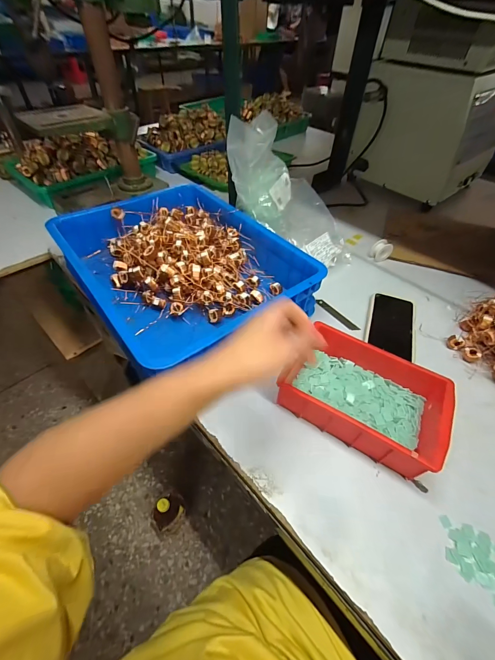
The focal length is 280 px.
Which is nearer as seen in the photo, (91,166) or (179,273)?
(179,273)

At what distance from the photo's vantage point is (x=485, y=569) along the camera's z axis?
0.951 ft

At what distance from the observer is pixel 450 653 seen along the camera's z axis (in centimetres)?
24.9

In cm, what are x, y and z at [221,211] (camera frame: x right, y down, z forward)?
(-5.4, -25.1, 59.9)

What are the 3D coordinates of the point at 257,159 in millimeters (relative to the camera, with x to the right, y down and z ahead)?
(21, -359, 596)

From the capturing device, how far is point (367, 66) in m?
0.715

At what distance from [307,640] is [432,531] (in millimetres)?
192

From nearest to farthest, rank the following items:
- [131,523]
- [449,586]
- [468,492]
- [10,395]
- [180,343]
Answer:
[449,586]
[468,492]
[180,343]
[131,523]
[10,395]

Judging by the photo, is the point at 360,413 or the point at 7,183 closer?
the point at 360,413

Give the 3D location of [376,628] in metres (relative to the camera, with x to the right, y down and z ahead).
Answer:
(0.119, 0.275, 0.260)

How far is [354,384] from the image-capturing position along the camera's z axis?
0.414 metres

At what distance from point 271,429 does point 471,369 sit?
1.104ft

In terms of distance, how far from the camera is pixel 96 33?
1.831ft

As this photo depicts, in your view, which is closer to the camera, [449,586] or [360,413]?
[449,586]

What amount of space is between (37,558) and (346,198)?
949mm

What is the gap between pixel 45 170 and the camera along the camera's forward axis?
0.749m

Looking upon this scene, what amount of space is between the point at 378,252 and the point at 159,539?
3.322 feet

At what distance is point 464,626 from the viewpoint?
262mm

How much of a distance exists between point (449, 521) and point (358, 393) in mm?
167

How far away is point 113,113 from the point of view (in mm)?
657

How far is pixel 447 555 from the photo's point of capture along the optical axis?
0.297 m

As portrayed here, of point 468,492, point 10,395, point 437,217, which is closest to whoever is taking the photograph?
point 468,492

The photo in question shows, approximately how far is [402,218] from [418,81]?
0.306 m
